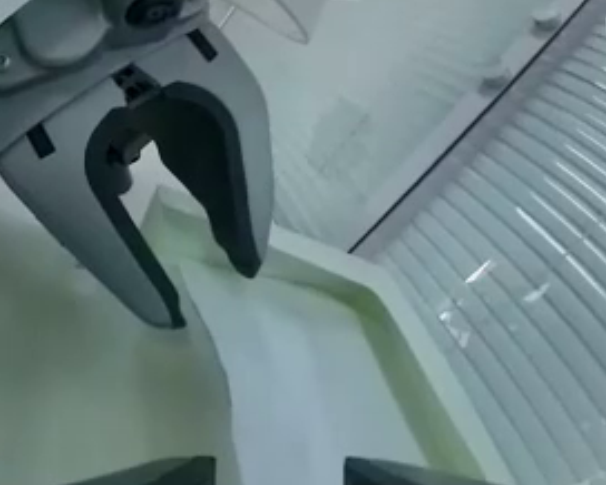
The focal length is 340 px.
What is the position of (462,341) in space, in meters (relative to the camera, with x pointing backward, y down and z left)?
(-0.261, 0.079, -0.134)

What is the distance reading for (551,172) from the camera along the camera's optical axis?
0.25 metres

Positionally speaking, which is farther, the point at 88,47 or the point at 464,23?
the point at 464,23

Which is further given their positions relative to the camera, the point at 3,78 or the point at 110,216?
the point at 110,216

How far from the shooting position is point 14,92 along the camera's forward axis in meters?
0.07

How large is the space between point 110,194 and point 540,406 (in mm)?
292

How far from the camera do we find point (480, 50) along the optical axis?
0.33 m

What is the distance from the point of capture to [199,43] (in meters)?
0.11

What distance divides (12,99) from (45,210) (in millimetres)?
35

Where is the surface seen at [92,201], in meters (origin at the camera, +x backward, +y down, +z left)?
(-0.099, -0.015, 0.069)

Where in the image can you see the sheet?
[284, 401]

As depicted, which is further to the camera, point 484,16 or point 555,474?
point 484,16

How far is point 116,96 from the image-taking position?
9.9cm

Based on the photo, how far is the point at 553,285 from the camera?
226 mm

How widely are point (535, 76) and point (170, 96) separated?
0.33 metres

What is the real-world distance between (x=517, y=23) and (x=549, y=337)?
0.32m

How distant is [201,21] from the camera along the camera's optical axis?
0.11m

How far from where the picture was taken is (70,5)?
0.257 ft
